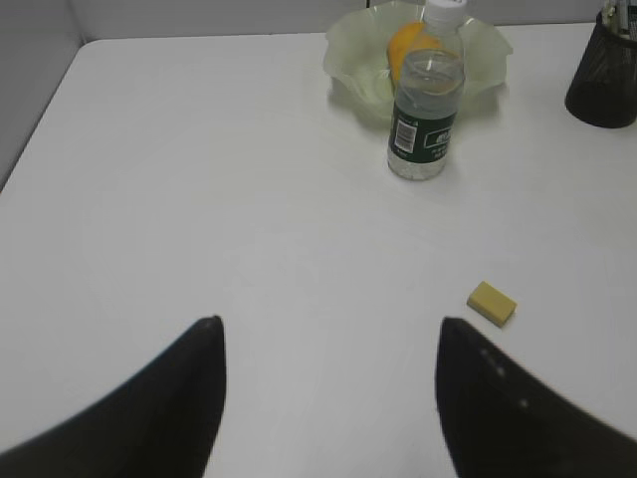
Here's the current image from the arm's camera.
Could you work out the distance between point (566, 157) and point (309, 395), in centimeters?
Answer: 36 centimeters.
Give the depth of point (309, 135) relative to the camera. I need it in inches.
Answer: 21 inches.
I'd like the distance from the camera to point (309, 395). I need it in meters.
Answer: 0.34 meters.
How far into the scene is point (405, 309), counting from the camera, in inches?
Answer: 15 inches.
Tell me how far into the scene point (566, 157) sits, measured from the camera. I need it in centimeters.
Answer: 51 centimeters.
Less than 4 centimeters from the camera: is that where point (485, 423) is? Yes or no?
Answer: No.
